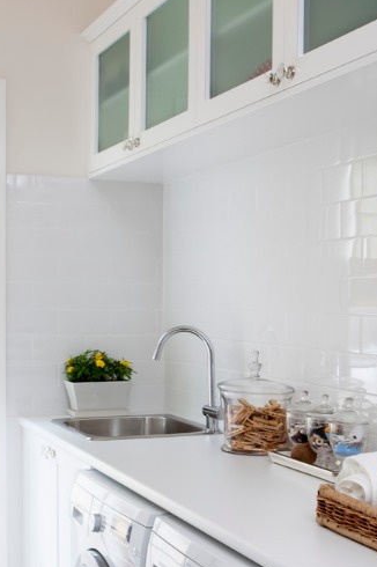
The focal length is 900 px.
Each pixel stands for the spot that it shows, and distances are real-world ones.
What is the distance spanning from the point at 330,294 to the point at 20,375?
1.43 metres

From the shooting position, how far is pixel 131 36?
311 cm

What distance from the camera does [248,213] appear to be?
302 centimetres

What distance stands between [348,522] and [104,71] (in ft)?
7.62

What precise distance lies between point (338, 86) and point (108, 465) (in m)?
1.13

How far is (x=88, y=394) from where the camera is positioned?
3395 millimetres

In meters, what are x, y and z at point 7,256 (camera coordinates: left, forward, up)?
(0.69, 3.46, 0.10)

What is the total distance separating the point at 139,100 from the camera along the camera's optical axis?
302cm

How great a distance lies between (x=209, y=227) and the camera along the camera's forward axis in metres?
3.32

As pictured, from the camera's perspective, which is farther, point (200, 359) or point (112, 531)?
point (200, 359)

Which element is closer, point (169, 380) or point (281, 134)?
point (281, 134)

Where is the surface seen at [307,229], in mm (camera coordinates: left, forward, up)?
(-350, 2667, 158)

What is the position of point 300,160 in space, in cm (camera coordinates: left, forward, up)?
(-33, 270, 37)

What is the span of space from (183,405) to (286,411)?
1026 mm

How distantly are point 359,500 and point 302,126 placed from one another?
1193mm

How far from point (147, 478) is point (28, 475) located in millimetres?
1299

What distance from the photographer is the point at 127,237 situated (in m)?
3.68

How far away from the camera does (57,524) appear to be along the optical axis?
2.96m

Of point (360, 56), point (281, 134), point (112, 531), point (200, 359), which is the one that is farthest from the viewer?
point (200, 359)

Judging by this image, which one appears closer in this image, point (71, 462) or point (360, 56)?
point (360, 56)

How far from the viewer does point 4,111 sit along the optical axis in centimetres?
348

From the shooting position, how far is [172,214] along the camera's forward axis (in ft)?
12.0

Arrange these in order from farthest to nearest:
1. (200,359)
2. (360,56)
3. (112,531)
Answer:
(200,359)
(112,531)
(360,56)
